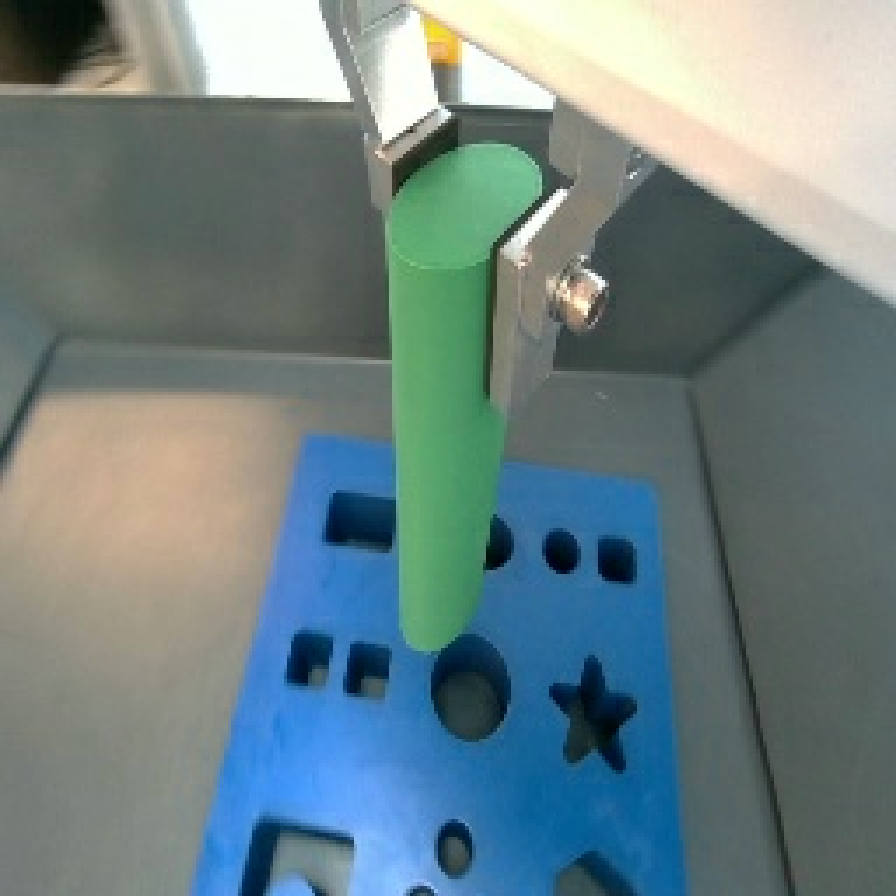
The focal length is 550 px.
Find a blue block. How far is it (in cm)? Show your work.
Location: (355, 740)
Edge pixels: (246, 666), (666, 666)
Size in pixels = 666 - 246 = 420 px
Physical size ~ 22.8 cm
Depth = focal length * physical size / size in pixels = 550 * 22.8 / 420 = 29.9 cm
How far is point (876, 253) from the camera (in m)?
0.06
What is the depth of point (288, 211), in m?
0.39
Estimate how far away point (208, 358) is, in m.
0.45
